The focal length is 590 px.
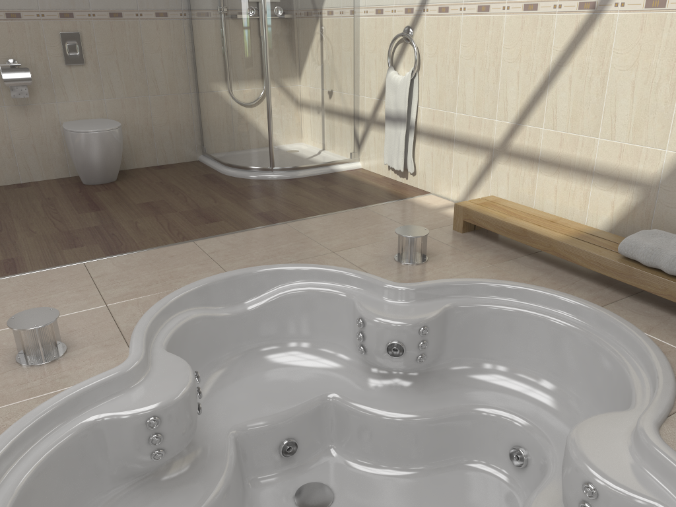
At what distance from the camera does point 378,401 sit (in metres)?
2.28

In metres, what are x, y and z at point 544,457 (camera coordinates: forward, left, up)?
(2.04, -0.72, -0.71)

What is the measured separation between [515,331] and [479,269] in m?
0.33

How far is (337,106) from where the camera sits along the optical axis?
3979mm

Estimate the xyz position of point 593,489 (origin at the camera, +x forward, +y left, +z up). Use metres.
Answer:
(1.43, -0.62, -0.58)

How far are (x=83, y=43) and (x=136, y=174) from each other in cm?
90

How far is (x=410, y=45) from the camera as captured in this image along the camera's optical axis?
347 centimetres

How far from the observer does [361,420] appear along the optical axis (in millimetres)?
2262

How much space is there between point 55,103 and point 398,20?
2.29m

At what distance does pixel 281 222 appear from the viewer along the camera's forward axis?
3.08m

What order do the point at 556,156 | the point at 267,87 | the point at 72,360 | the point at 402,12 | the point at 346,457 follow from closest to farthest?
the point at 72,360 < the point at 346,457 < the point at 556,156 < the point at 402,12 < the point at 267,87

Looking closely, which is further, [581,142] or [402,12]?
[402,12]

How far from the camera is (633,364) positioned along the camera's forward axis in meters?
1.88

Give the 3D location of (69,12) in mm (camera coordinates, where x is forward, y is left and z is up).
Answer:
(3741, 1715, 1542)

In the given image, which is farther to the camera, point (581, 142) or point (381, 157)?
point (381, 157)

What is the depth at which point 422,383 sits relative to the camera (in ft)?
7.68

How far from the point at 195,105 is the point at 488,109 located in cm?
228

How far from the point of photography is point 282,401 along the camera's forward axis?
2295 mm

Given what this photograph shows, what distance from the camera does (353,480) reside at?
2.23 m

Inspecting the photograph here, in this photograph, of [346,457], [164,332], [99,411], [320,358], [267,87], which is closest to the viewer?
[99,411]

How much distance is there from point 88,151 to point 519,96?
255 centimetres

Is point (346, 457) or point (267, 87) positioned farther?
point (267, 87)

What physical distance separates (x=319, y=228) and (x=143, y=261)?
0.88m
